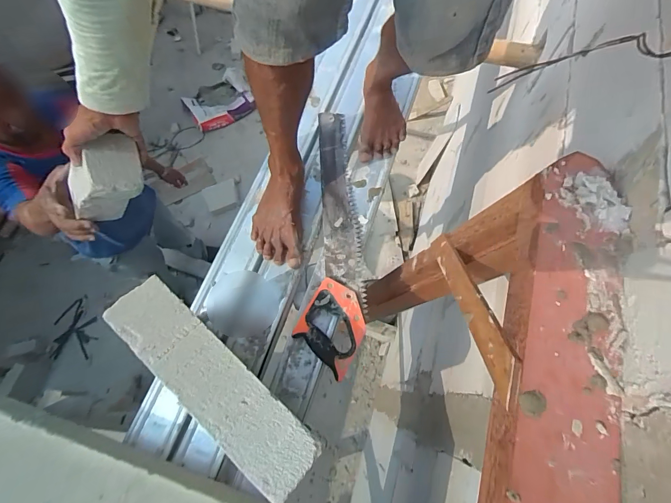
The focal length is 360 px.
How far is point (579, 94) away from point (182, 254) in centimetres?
231.2

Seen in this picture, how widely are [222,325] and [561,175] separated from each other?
553mm

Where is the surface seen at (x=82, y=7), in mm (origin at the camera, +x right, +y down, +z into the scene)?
(-258, -248, 368)

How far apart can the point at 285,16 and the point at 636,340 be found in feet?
1.509

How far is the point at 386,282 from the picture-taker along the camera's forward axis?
82.6cm

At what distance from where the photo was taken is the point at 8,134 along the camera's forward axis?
39.48 inches

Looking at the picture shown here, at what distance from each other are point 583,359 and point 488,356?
0.084m

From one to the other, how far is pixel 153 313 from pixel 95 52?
0.314 metres

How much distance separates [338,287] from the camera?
65.8 centimetres

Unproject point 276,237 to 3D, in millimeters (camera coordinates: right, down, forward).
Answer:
(-111, -27, 687)

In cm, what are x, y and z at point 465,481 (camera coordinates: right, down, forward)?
(23.3, 41.4, 65.0)

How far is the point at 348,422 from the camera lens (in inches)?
88.05

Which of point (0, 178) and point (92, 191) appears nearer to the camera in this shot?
point (92, 191)

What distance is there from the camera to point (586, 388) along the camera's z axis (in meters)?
0.336

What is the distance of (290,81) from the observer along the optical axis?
18.50 inches

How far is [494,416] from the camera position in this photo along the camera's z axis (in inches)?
13.43

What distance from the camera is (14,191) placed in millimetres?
1022

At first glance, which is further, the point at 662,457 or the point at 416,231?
the point at 416,231

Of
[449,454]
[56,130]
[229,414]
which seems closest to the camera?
[229,414]

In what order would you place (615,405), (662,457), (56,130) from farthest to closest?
(56,130) → (615,405) → (662,457)

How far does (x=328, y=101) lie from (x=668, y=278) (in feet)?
2.358

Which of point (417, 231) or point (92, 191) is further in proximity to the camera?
point (417, 231)

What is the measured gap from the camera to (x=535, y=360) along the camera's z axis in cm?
33.3
